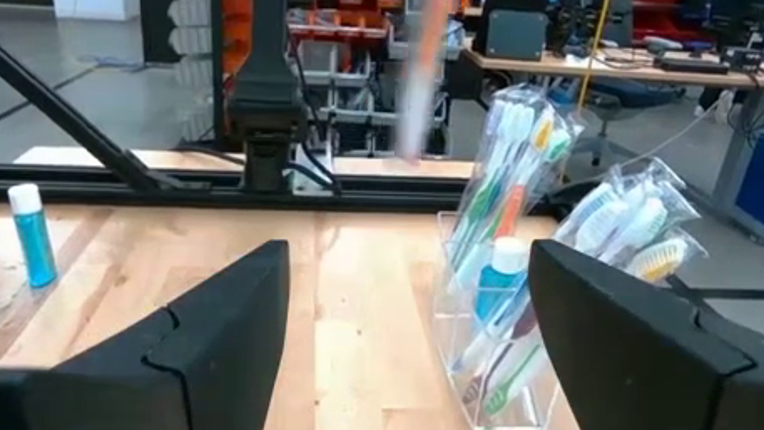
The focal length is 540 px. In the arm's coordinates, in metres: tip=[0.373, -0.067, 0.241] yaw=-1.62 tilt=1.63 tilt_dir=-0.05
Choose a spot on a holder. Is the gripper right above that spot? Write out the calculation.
Holder: pixel (494, 358)
Where the gripper would land: below the picture
Error right in the picture ≈ 0.093 m
Error up in the picture ≈ 0.206 m
Picture right, in the arm's axes = (cos(yaw), sin(yaw)) = (cos(-1.62), sin(-1.62)) = (-0.049, -0.999)
Picture up, in the arm's axes = (-sin(yaw), cos(yaw)) = (0.999, -0.049)
Move = error right × picture right + error up × picture up = 0.093 × (-0.049, -0.999) + 0.206 × (0.999, -0.049) = (0.201, -0.103) m
New position = tip + move = (0.373, -0.067) + (0.201, -0.103) = (0.574, -0.170) m
Length of the move = √(0.201² + (-0.103)²) = 0.226 m
Lined up (within 0.02 m)? 0.226 ≥ 0.02, so no
